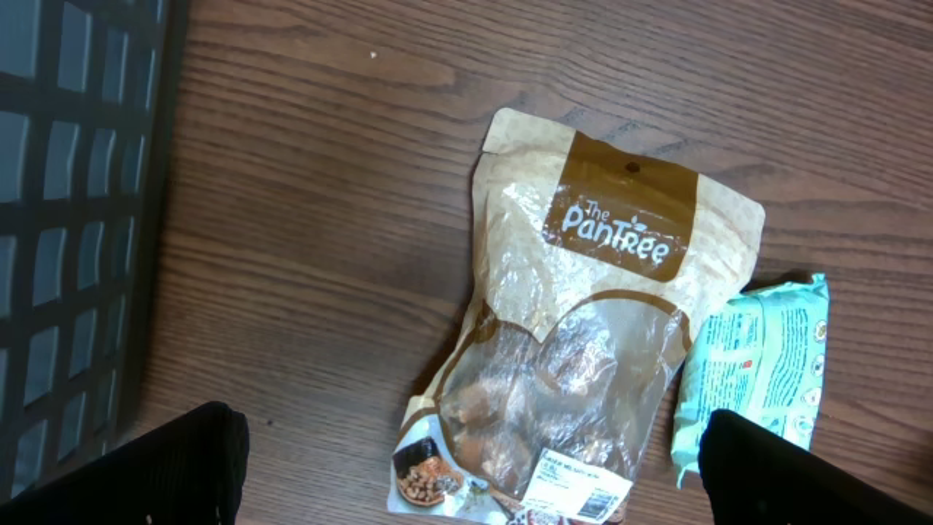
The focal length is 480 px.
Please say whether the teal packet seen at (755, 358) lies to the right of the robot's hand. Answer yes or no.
yes

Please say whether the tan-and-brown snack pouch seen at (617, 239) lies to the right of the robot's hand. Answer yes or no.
yes

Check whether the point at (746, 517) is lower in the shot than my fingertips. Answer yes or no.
Yes.

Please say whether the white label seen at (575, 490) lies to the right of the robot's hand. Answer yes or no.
yes

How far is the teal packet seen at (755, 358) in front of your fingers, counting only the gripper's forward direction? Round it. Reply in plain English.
The fingertips would come level with the teal packet seen at (755, 358) after a forward move of 14 centimetres.

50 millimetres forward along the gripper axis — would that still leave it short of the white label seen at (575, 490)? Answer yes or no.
yes

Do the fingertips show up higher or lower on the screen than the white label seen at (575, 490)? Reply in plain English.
The fingertips are higher in the picture.

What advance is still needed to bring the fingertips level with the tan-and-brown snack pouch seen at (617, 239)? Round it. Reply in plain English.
Measured along the approach axis, the fingertips are short of the tan-and-brown snack pouch seen at (617, 239) by 14 centimetres.

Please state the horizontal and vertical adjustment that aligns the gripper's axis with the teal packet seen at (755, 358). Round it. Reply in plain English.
To line the gripper up with the teal packet seen at (755, 358) in its own frame, it should move 16 centimetres right and 9 centimetres down.

